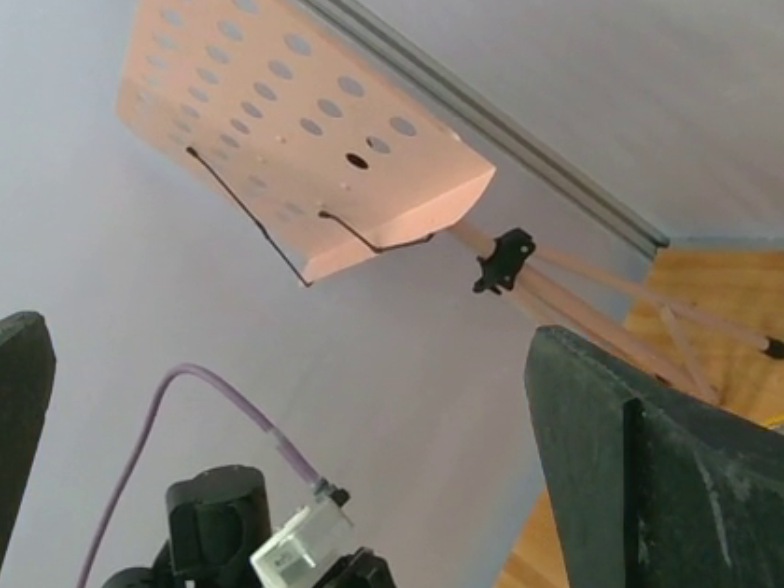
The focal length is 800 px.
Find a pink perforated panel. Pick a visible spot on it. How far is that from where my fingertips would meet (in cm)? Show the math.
Where the fingertips would meet: pixel (286, 329), depth ≈ 14.9 cm
Pink perforated panel: pixel (292, 144), depth ≈ 64.3 cm
Forward = object depth − fingertip depth = 64.3 − 14.9 = 49.4 cm
Right of the fingertips ≈ -1.5 cm
Down from the fingertips ≈ -8.8 cm
Total distance = √(forward² + right² + down²) = √(49.4² + (-1.5)² + (-8.8)²) = 50.2 cm
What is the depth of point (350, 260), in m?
0.708
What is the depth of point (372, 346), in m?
0.961
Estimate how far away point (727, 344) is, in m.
0.875
